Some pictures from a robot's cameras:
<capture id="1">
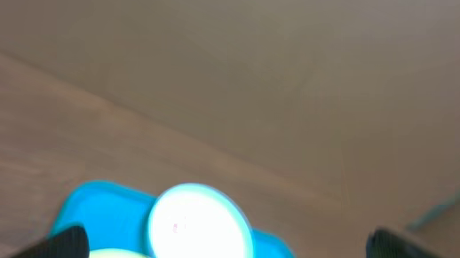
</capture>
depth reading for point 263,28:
58.0 cm.
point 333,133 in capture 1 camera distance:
73.9 cm.
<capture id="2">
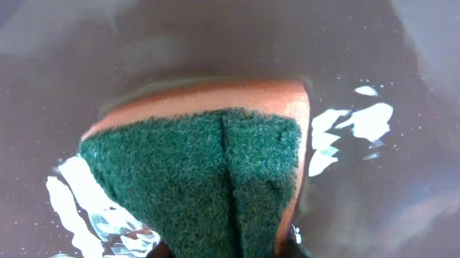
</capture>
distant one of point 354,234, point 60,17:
Point 354,234.
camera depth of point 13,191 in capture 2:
8.6 cm.
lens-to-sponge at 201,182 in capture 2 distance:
6.4 cm.
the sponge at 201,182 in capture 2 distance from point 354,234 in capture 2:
6.5 cm.
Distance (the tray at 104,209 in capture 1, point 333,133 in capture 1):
56.2 cm.
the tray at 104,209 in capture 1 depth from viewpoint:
42.1 cm.
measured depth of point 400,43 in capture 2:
8.1 cm.
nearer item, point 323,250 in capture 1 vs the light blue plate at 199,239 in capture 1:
The light blue plate at 199,239 in capture 1.
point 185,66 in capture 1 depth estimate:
60.9 cm.
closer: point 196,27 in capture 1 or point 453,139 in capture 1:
Point 196,27 in capture 1.
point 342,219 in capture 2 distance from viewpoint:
9.6 cm.
